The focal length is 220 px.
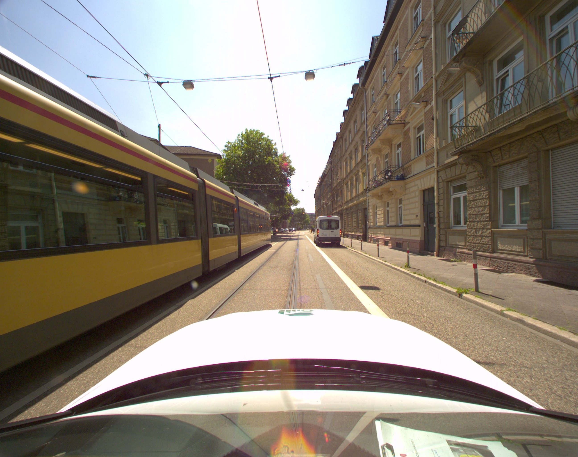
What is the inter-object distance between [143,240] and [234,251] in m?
5.11

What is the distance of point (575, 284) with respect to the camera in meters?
5.03

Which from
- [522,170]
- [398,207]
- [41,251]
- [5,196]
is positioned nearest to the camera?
[5,196]

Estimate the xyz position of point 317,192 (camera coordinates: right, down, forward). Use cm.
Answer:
(852, -1175, 7475)

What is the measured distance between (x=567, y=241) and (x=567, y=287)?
118 centimetres

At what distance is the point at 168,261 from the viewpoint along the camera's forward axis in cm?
439

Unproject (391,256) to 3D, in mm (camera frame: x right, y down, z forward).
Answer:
(4831, 1437, 10647)

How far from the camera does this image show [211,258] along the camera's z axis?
663 centimetres

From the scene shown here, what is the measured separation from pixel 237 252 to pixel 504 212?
9908 mm

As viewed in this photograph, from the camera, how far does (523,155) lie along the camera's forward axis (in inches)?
246

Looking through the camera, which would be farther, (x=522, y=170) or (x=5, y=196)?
(x=522, y=170)

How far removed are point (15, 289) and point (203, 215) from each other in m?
4.18

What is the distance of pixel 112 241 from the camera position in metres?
3.49

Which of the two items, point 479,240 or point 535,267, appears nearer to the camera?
point 535,267

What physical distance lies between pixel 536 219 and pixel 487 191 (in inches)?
72.8

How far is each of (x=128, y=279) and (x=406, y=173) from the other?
14.0 m

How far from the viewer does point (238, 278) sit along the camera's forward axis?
6743 mm

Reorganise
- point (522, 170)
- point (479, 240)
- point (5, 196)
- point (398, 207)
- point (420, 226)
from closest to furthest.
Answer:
point (5, 196) → point (522, 170) → point (479, 240) → point (420, 226) → point (398, 207)

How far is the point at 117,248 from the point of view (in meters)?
3.17

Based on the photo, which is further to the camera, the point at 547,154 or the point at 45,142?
the point at 547,154

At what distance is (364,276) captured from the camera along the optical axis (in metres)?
6.88

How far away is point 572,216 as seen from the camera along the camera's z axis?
5339 mm

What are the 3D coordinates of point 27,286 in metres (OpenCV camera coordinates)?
(-2.59, 0.57, 2.11)
